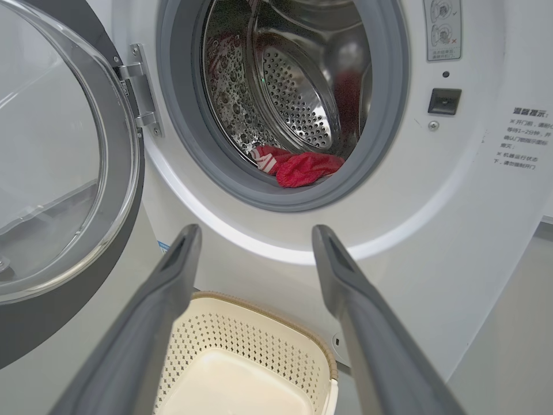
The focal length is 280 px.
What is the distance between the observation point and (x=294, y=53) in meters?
0.636

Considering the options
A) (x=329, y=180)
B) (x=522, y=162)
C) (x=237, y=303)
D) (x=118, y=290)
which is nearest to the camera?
(x=522, y=162)

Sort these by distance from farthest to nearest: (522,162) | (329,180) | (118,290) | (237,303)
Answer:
(118,290) → (237,303) → (329,180) → (522,162)

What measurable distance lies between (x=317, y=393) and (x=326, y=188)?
12.35 inches

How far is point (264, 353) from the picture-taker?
0.492 m

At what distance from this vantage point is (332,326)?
0.452 m

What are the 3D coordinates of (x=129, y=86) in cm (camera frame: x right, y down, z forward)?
(-20.9, -17.2, 37.7)

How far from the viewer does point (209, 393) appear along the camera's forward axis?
0.474 meters

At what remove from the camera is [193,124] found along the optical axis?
1.360 feet

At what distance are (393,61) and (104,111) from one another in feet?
1.136

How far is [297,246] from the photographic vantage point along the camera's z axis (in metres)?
0.420

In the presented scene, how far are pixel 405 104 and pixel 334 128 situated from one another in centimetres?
43.0

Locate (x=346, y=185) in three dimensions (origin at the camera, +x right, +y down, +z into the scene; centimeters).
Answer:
(7.7, -2.5, 33.1)

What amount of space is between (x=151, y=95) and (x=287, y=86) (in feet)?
1.216

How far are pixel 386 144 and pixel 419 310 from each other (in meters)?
0.203

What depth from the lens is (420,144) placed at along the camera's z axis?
0.274 metres

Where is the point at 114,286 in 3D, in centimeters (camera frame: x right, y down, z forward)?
(-41.3, 20.3, 67.9)

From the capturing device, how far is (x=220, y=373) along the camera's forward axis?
50.4cm

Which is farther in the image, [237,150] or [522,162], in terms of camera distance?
[237,150]

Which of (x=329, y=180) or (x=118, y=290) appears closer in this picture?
(x=329, y=180)

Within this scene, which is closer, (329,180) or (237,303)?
(329,180)

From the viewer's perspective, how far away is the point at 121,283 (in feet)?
2.269

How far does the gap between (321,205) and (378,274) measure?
105 millimetres
